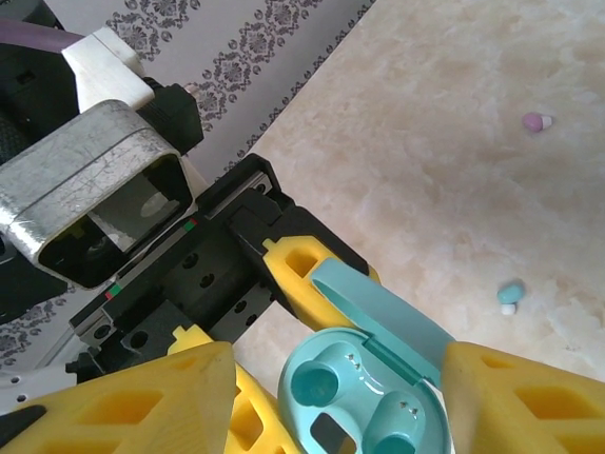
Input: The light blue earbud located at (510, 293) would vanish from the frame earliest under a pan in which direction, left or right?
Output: left
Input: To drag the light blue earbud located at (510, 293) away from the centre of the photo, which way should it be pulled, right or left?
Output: right
